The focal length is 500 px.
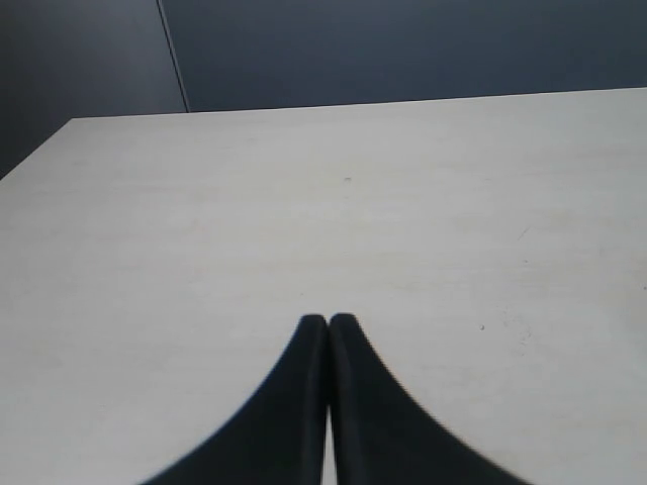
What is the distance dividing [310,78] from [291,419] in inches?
34.86

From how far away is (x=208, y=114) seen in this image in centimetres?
71.6

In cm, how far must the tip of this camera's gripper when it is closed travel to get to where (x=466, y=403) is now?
21.5

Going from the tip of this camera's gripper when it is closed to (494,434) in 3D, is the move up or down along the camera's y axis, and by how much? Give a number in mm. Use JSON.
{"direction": "down", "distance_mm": 89}

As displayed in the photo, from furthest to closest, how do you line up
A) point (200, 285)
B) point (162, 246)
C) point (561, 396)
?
point (162, 246), point (200, 285), point (561, 396)

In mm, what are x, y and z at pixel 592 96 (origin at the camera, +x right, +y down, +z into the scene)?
(363, -165, 672)

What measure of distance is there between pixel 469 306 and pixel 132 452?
0.794ft

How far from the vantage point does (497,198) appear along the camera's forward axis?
48.6cm

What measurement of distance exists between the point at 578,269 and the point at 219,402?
28.8cm

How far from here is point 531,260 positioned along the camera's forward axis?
1.337ft

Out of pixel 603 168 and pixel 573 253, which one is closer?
pixel 573 253

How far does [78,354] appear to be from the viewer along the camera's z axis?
0.361m

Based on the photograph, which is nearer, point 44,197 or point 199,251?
point 199,251

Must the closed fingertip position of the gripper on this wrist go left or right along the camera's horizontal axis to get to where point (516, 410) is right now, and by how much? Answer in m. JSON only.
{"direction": "right", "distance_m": 0.112}

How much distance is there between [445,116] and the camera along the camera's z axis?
0.651m

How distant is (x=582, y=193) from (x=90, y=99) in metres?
0.852

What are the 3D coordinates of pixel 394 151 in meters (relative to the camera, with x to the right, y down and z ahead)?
(0.086, -0.081, 0.584)

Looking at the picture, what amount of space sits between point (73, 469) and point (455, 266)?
29.7 centimetres

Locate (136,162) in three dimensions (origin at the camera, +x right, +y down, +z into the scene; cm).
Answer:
(-22.4, -7.0, 60.7)

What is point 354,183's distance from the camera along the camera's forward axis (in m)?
0.531

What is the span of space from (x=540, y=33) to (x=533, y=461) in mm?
778

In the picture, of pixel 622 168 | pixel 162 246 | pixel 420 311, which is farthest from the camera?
pixel 622 168

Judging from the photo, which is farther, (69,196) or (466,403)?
(69,196)

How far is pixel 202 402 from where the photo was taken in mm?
317

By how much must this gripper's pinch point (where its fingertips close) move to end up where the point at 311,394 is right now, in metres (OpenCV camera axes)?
(-0.003, -0.004, -0.039)

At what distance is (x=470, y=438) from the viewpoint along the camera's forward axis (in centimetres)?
28.7

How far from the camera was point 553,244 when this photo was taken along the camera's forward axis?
42.3 centimetres
